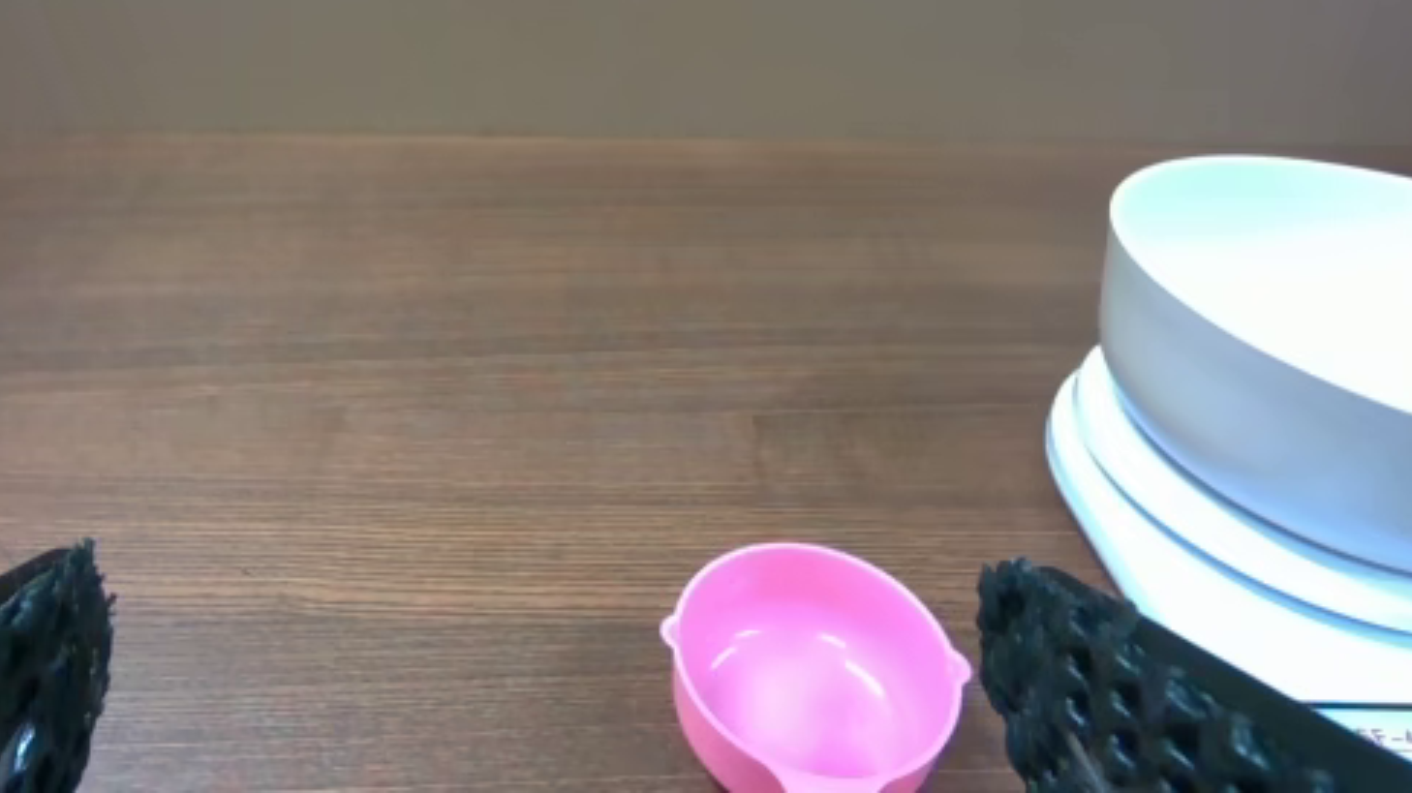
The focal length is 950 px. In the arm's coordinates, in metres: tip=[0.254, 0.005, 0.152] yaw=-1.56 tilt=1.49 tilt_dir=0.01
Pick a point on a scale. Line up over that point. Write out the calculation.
Scale: pixel (1401, 686)
Going straight down, the gripper lands: below the picture
Offset right in the picture: about 0.227 m
Offset up in the picture: about 0.096 m
Picture right, in the arm's axes = (cos(yaw), sin(yaw)) = (cos(-1.56), sin(-1.56)) = (0.011, -1.000)
Picture up, in the arm's axes = (-sin(yaw), cos(yaw)) = (1.000, 0.011)
Move = offset right * picture right + offset up * picture up = 0.227 * (0.011, -1.000) + 0.096 * (1.000, 0.011) = (0.098, -0.226) m
Goal = tip + move = (0.254, 0.005) + (0.098, -0.226) = (0.352, -0.221) m
Distance to move = sqrt(0.098^2 + (-0.226)^2) = 0.246 m
Lined up before moving (within 0.02 m)? 0.246 >= 0.02, so no
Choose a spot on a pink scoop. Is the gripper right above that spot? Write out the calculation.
Pink scoop: pixel (820, 666)
Going straight down, the gripper lands: below the picture
Offset right in the picture: about 0.073 m
Offset up in the picture: about 0.108 m
Picture right, in the arm's axes = (cos(yaw), sin(yaw)) = (cos(-1.56), sin(-1.56)) = (0.011, -1.000)
Picture up, in the arm's axes = (-sin(yaw), cos(yaw)) = (1.000, 0.011)
Move = offset right * picture right + offset up * picture up = 0.073 * (0.011, -1.000) + 0.108 * (1.000, 0.011) = (0.109, -0.072) m
Goal = tip + move = (0.254, 0.005) + (0.109, -0.072) = (0.363, -0.067) m
Distance to move = sqrt(0.109^2 + (-0.072)^2) = 0.131 m
Lined up (within 0.02 m)? 0.131 >= 0.02, so no
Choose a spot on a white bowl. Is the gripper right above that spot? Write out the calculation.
White bowl: pixel (1300, 271)
Going straight down, the gripper lands: below the picture
Offset right in the picture: about 0.276 m
Offset up in the picture: about 0.237 m
Picture right, in the arm's axes = (cos(yaw), sin(yaw)) = (cos(-1.56), sin(-1.56)) = (0.011, -1.000)
Picture up, in the arm's axes = (-sin(yaw), cos(yaw)) = (1.000, 0.011)
Move = offset right * picture right + offset up * picture up = 0.276 * (0.011, -1.000) + 0.237 * (1.000, 0.011) = (0.240, -0.273) m
Goal = tip + move = (0.254, 0.005) + (0.240, -0.273) = (0.494, -0.268) m
Distance to move = sqrt(0.240^2 + (-0.273)^2) = 0.363 m
Lined up (within 0.02 m)? 0.363 >= 0.02, so no
